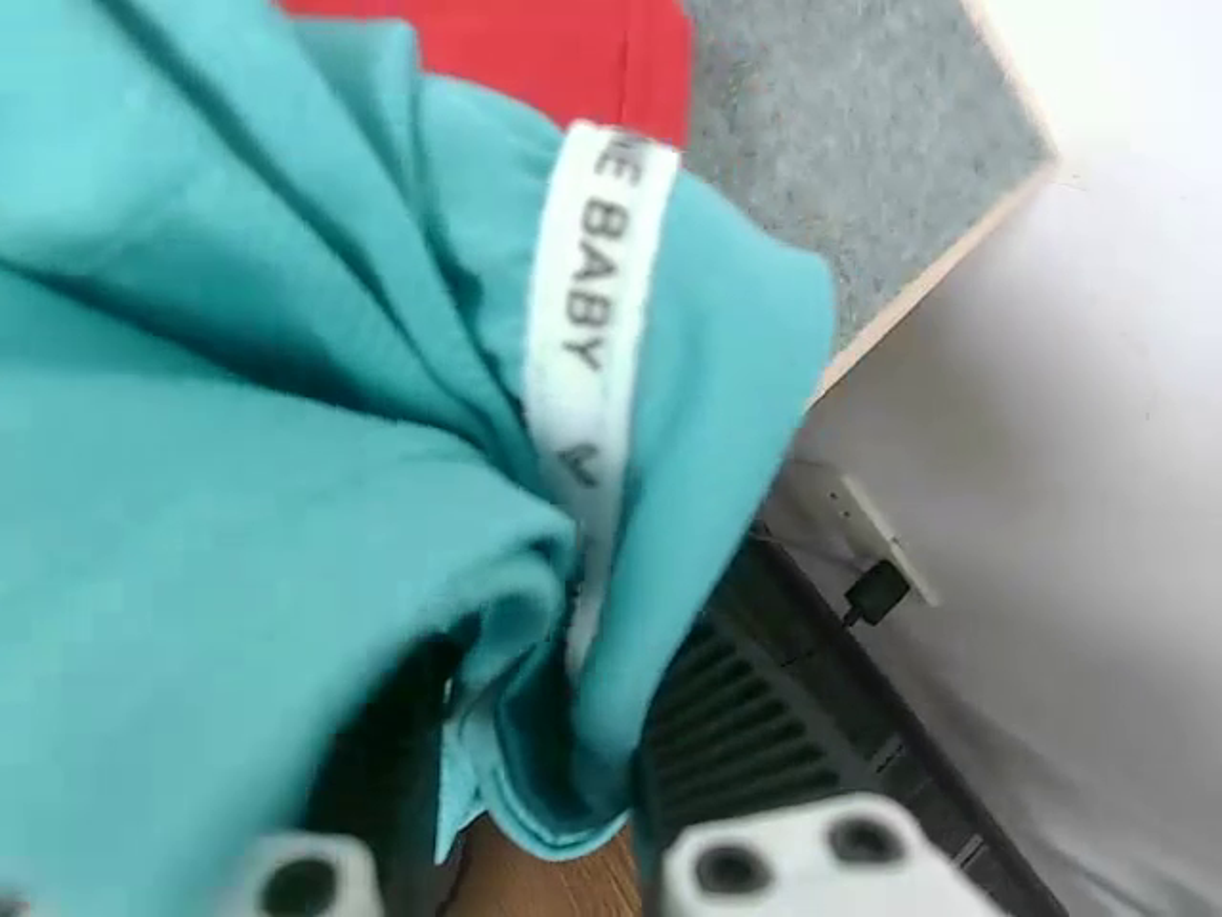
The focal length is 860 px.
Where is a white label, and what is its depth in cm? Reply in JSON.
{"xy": [613, 176], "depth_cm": 10.3}
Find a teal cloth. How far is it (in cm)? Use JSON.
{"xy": [270, 476], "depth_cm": 9.2}
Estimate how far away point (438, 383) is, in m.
0.118
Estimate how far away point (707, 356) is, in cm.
10.3
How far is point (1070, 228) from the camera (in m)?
0.392
